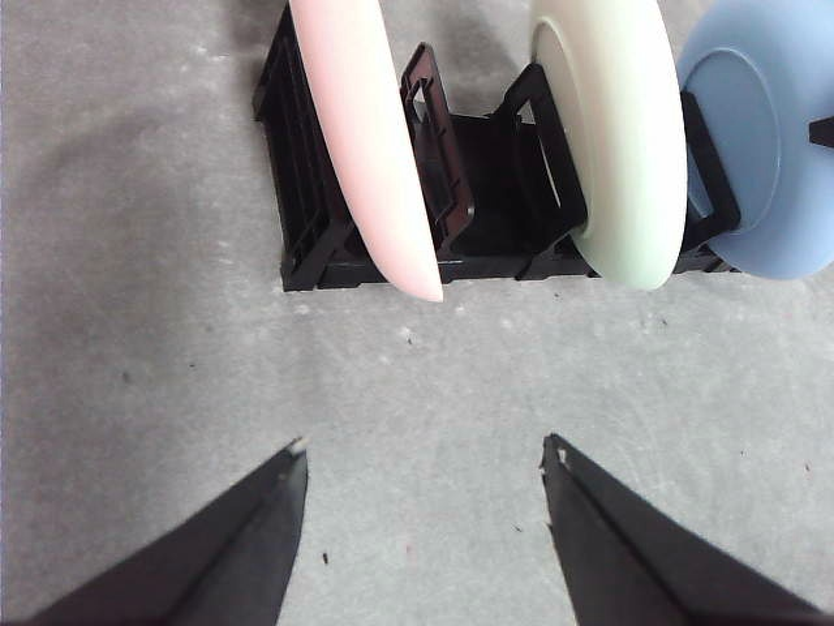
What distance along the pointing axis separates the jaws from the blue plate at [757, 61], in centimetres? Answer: 26.6
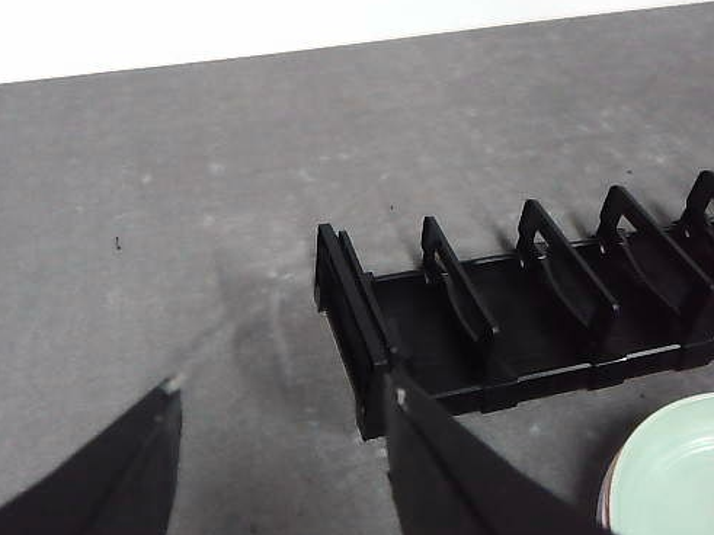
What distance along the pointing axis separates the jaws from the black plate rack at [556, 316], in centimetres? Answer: 31.5
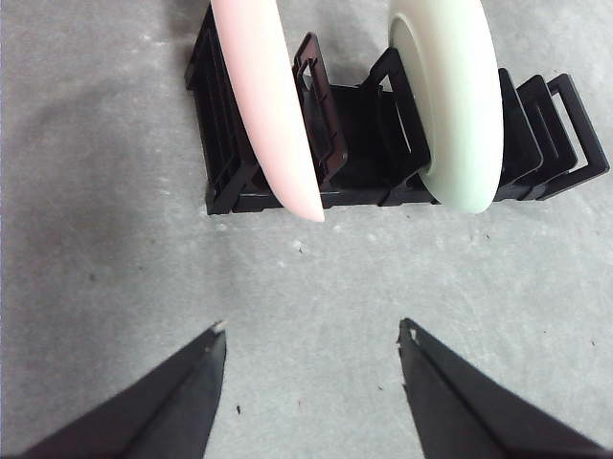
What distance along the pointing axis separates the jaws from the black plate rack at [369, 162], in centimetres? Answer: 28.3
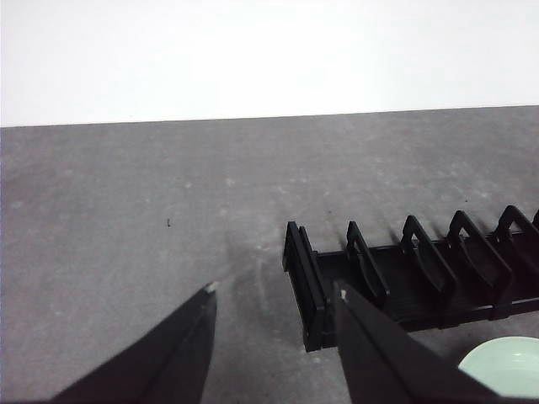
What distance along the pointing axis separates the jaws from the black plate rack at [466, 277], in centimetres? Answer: 31.2
